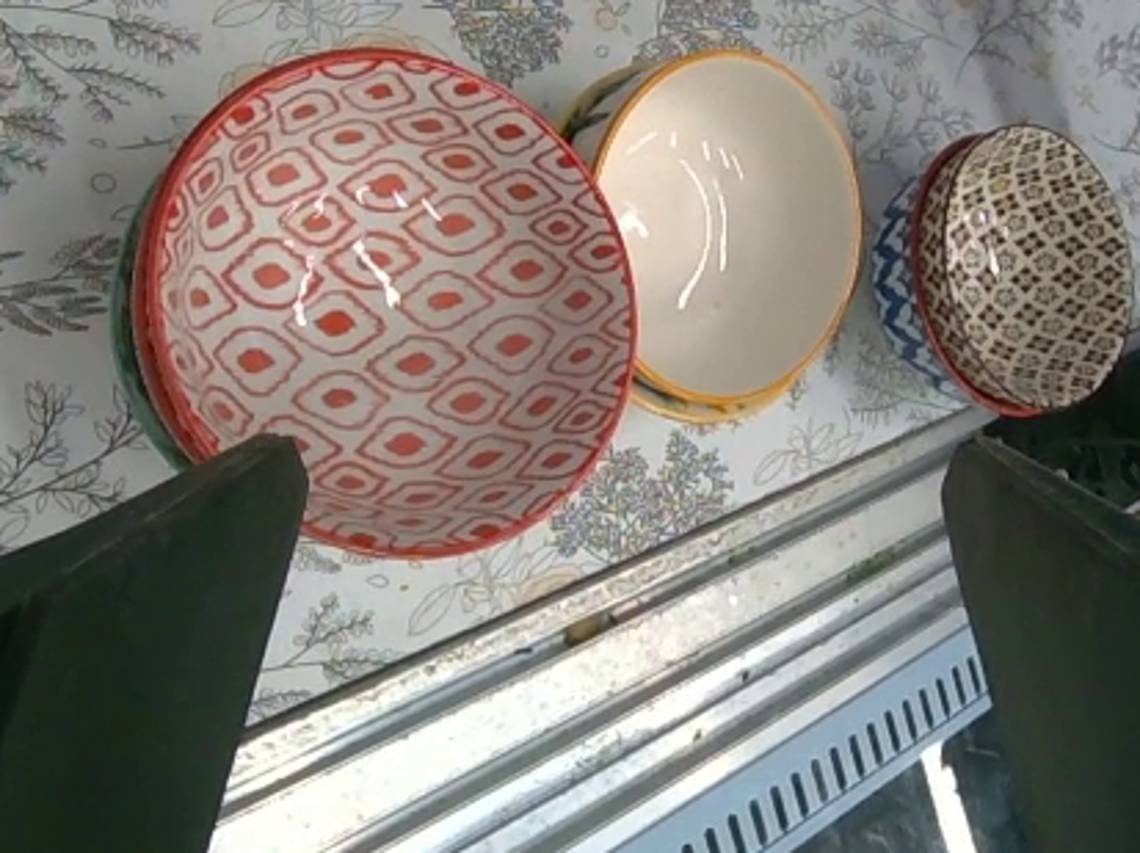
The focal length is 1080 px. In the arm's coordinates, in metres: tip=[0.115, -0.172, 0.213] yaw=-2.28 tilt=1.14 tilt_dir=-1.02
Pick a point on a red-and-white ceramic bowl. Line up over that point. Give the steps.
Red-and-white ceramic bowl: at (385, 280)
Spot straight below the gripper: (324, 482)
Offset right in the image ≈ 0.020 m
Offset up in the image ≈ 0.055 m
Image right, in the arm's axes = (cos(yaw), sin(yaw)) = (cos(-2.28), sin(-2.28)) = (-0.651, -0.759)
Image up, in the arm's axes = (-sin(yaw), cos(yaw)) = (0.759, -0.651)
Move = offset right × image right + offset up × image up = 0.020 × (-0.651, -0.759) + 0.055 × (0.759, -0.651) = (0.029, -0.051) m
Goal = tip + move = (0.115, -0.172) + (0.029, -0.051) = (0.144, -0.223) m
Distance to move = √(0.029² + (-0.051)²) = 0.059 m
Lined up to begin with (within 0.02 m)? 0.059 ≥ 0.02, so no
